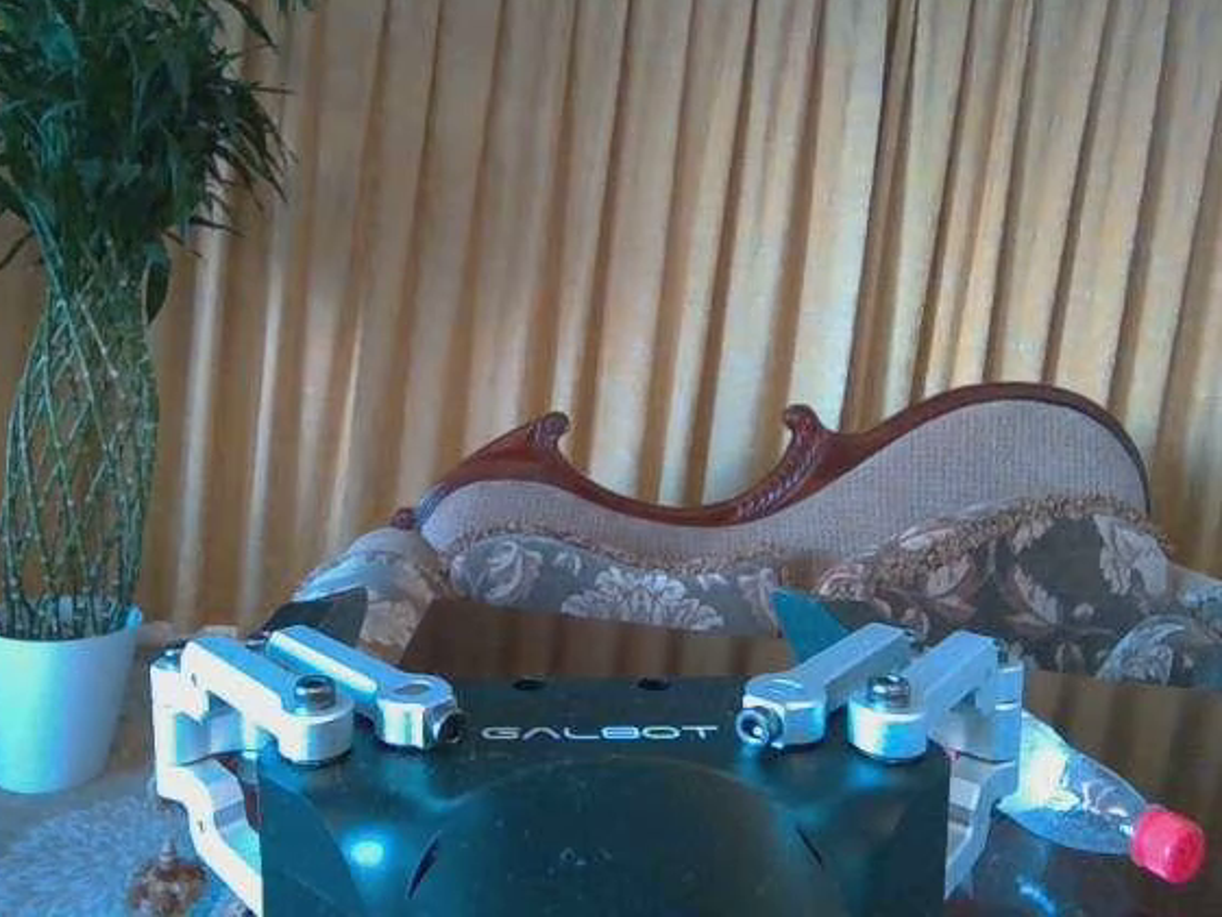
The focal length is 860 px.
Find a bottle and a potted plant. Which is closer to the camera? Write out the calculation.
Bottle: pixel (1074, 802), depth ≈ 47.8 cm
Potted plant: pixel (92, 83), depth ≈ 168.0 cm
Comparison: 47.8 < 168.0
Closer: bottle
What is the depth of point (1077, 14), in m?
2.417
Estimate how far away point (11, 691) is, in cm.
176.7
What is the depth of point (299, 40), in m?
2.444
